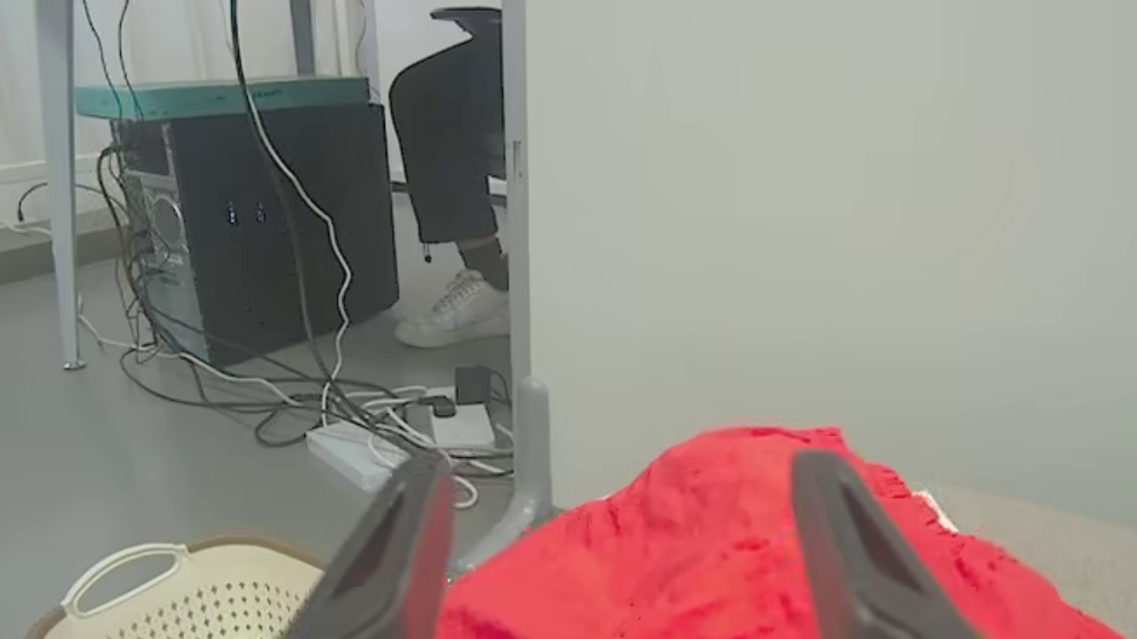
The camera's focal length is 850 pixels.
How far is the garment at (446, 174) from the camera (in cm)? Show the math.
Actual span ≈ 37.3 cm
Endpoints: (446, 49), (446, 242)
Apparent span = 242 - 49 = 193 px
Distance from the camera = focal length × actual span / apparent span = 850 × 37.3 / 193 = 164.3 cm
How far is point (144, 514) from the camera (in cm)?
116.9
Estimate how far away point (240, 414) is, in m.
1.500
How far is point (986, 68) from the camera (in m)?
0.674
